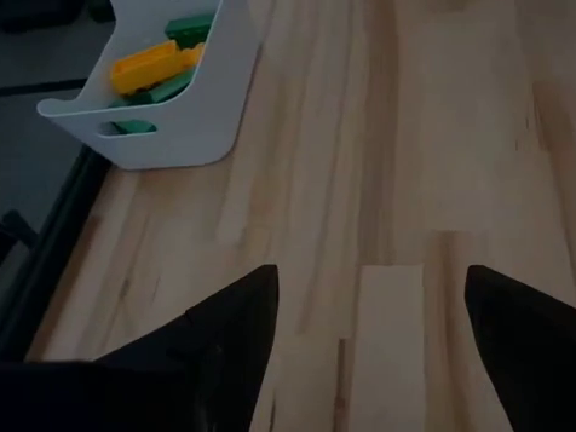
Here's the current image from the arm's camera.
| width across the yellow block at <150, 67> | 3.2 cm. |
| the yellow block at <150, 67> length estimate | 7.0 cm. |
